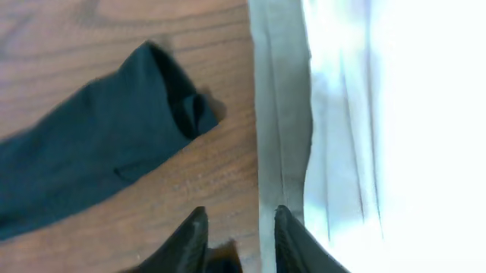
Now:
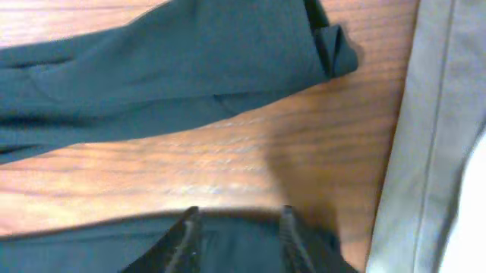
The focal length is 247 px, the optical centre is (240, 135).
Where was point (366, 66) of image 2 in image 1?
[229, 117]
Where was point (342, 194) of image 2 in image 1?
[234, 224]
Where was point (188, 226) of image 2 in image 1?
on the gripper
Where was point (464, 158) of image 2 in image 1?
[305, 173]
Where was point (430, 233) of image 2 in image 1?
hidden
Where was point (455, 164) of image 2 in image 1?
[300, 179]
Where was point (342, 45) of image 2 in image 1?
[205, 107]
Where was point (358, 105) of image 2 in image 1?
[230, 149]
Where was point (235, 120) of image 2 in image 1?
[137, 184]
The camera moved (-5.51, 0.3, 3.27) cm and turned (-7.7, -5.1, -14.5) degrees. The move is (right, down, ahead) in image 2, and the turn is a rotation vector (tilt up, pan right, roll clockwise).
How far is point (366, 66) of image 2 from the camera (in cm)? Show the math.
In image 1: (229, 117)
Lens distortion: small
Without the rotation = (229, 117) rotated by (7.7, 5.1, 14.5) degrees = (260, 84)
Shift in x = 260 - 366 = -106 px
Pixels from centre = 260 - 240 = 20 px
Depth = (focal length · move right - pixels from centre · move ahead) / shift = (247 · (-5.51) - 20 · 3.27) / (-106) = (-1360.97 - 65.4) / (-106) = -1426.37 / (-106) = 13.5 cm
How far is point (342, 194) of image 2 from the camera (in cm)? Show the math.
In image 1: (234, 224)
Lens distortion: small
Without the rotation = (234, 224) rotated by (7.7, 5.1, 14.5) degrees = (238, 187)
Shift in x = 238 - 342 = -104 px
Pixels from centre = 238 - 240 = -2 px
Depth = (focal length · move right - pixels from centre · move ahead) / shift = (247 · (-5.51) - (-2) · 3.27) / (-104) = (-1360.97 - (-6.54)) / (-104) = -1354.43 / (-104) = 13.0 cm
